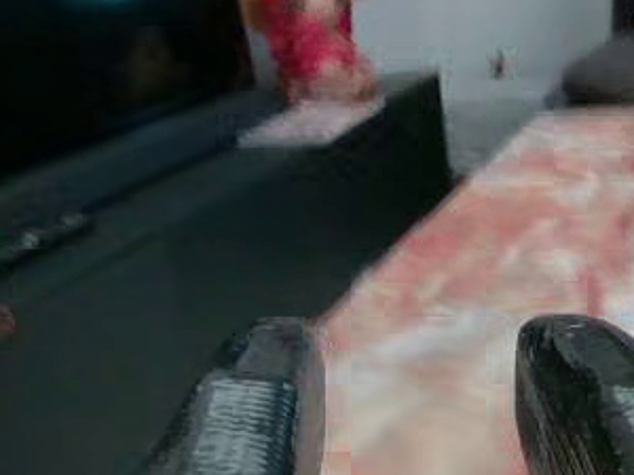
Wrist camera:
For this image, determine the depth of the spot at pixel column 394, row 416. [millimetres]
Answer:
approx. 384 millimetres
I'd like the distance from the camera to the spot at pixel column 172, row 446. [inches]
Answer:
approx. 2.6 inches
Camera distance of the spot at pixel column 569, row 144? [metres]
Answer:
approx. 0.751 metres
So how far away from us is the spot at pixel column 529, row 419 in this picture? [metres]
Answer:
approx. 0.095 metres
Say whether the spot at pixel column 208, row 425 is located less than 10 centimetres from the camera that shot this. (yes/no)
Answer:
yes
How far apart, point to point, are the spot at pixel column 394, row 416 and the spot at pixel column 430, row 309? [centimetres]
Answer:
approx. 10.9 centimetres
